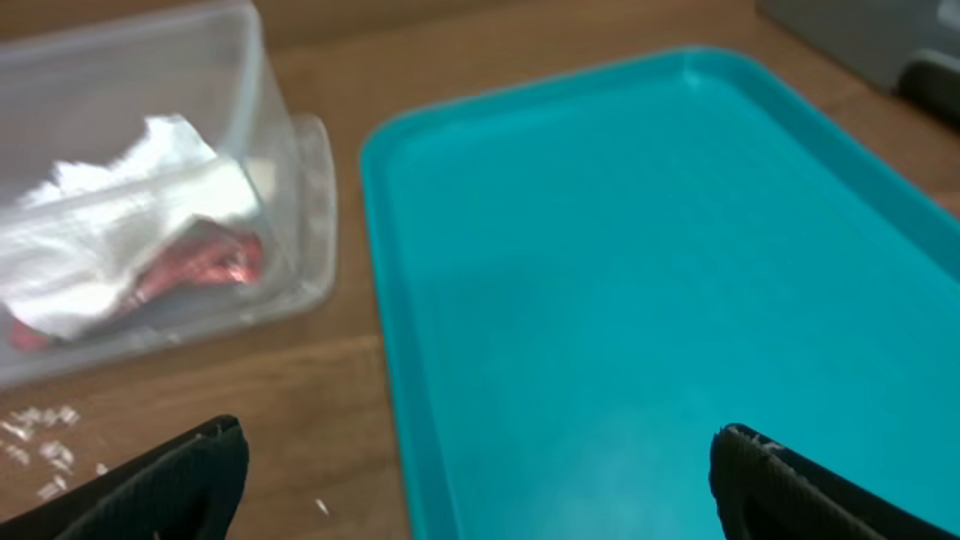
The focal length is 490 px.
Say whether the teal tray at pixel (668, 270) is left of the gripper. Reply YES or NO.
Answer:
NO.
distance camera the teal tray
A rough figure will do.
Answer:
27 cm.
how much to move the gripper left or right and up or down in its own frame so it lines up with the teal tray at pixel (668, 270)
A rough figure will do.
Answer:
Right: 10 cm; down: 5 cm.
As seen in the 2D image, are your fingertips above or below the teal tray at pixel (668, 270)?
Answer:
Below.
